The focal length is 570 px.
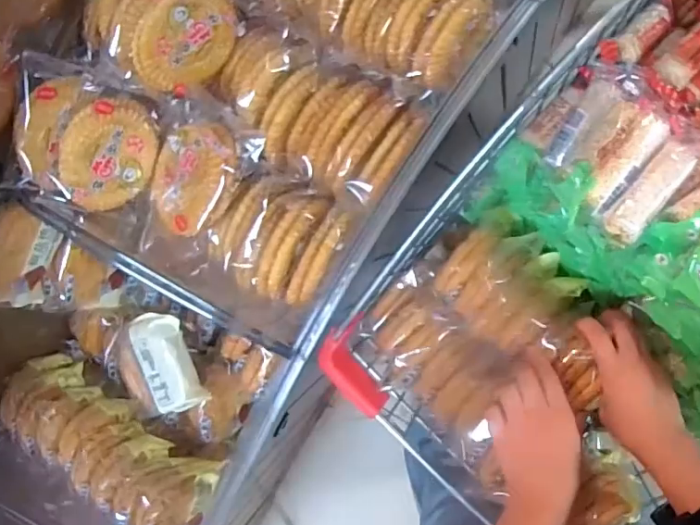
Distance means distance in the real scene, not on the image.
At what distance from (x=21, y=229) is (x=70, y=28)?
0.530ft

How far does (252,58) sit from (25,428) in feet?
1.40

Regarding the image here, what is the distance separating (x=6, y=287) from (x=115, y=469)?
20.2 cm

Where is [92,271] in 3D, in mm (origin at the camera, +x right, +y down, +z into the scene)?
(-245, -2, 501)

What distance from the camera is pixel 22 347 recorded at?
1.770ft

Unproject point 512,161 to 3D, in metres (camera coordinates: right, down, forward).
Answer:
(0.131, -0.087, 0.457)

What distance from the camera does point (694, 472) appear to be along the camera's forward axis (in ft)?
1.14

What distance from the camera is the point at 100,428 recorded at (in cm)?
52.6

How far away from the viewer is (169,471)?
51.1 cm

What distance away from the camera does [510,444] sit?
17.11 inches

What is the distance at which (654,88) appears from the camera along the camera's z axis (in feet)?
1.30

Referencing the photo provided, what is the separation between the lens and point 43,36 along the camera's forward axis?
382mm

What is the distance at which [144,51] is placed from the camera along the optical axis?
379 millimetres

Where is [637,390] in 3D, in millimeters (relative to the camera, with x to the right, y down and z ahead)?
(233, 101, 414)

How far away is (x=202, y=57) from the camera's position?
0.41 m

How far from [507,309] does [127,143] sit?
35.1 centimetres
